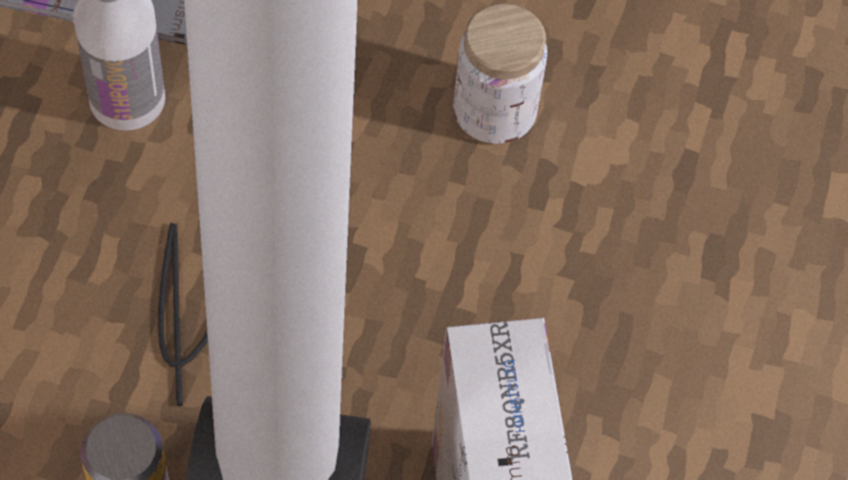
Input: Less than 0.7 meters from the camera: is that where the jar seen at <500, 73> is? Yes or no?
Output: no
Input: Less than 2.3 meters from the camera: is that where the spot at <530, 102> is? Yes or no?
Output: yes
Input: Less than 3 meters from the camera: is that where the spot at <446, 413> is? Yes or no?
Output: yes
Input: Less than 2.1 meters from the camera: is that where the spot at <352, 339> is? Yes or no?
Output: yes
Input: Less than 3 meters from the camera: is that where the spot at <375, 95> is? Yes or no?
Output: yes
